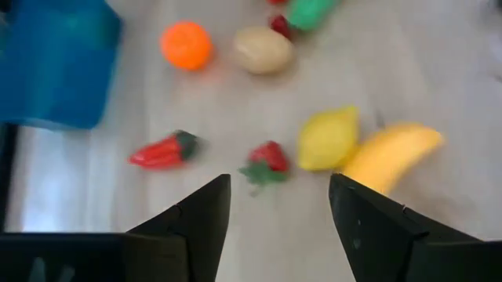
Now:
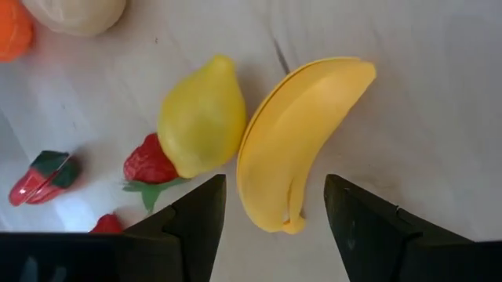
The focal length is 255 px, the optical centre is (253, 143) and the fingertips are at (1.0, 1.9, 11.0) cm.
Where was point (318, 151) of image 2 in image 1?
[401, 174]
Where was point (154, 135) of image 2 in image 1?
[273, 142]
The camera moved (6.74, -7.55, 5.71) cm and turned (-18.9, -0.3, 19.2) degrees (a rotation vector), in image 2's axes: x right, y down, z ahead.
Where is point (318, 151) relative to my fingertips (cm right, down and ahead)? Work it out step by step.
In image 1: (401, 174)
Lens distortion: small
With the camera's turn undone = (401, 174) rotated by (18.9, 0.3, -19.2) degrees = (397, 36)
Parallax in y = 36 - 151 = -115 px
Pixels from centre = 36 - 143 = -107 px
Depth = (focal length * move down - pixels from centre * move ahead) / parallax = (255 * (-7.55) - (-107) * 5.71) / (-115) = (-1925.25 - (-610.97)) / (-115) = -1314.28 / (-115) = 11.4 cm
Right of the camera = (x - centre x) * depth / focal length = (318 - 253) * 11.4 / 255 = 2.9 cm
Down from the camera = (y - centre y) * depth / focal length = (151 - 143) * 11.4 / 255 = 0.4 cm
Offset = (right, down, depth) - fingertips = (2.9, 0.4, 11.4) - (1.0, 1.9, 11.0) = (1.9, -1.5, 0.4) cm
Would the fingertips close on that exact spot? maybe
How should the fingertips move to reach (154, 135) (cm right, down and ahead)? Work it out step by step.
In image 1: (273, 142)
Lens distortion: small
With the camera's turn undone = (273, 142) rotated by (18.9, 0.3, -19.2) degrees = (259, 49)
Parallax in x = 259 - 154 = 105 px
Pixels from centre = 259 - 253 = 6 px
Depth = (focal length * move right - pixels from centre * move ahead) / parallax = (255 * 6.74 - 6 * 5.71) / 105 = (1718.7 - 34.26) / 105 = 1684.44 / 105 = 16.0 cm
Right of the camera = (x - centre x) * depth / focal length = (154 - 253) * 16.0 / 255 = -6.2 cm
Down from the camera = (y - centre y) * depth / focal length = (135 - 143) * 16.0 / 255 = -0.5 cm
Offset = (right, down, depth) - fingertips = (-6.2, -0.5, 16.0) - (1.0, 1.9, 11.0) = (-7.2, -2.4, 5.0) cm
Would the fingertips close on that exact spot? no
